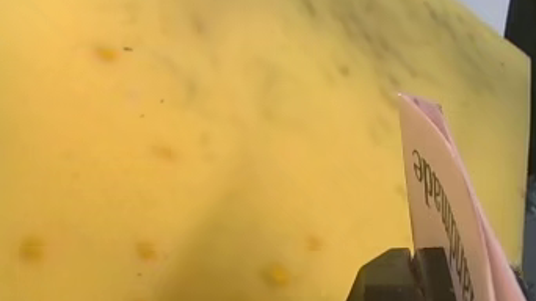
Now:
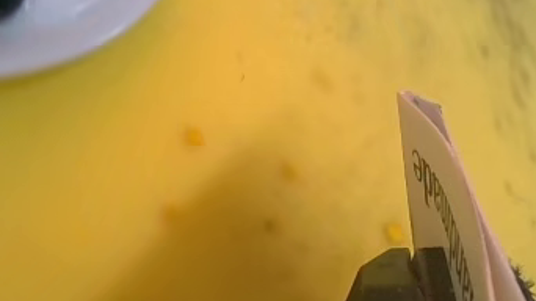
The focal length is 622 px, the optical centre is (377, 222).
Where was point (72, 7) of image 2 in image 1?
out of view
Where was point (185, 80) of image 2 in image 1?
[11, 197]
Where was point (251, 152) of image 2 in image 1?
[99, 244]
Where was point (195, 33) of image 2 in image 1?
[13, 149]
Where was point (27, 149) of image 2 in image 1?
out of view
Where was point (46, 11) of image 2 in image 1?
out of view
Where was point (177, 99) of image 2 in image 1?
[5, 217]
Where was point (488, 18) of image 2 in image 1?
[341, 38]
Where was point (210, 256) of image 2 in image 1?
out of view
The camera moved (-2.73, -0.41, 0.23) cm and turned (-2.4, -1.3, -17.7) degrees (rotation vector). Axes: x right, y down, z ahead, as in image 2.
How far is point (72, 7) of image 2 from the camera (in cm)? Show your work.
Match in image 1: out of view, so can't triangulate
Depth by eye ≈ 9.8 cm
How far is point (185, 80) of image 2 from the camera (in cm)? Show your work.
Match in image 1: (11, 197)
Lens distortion: too large to triangulate
Depth by eye ≈ 12.2 cm
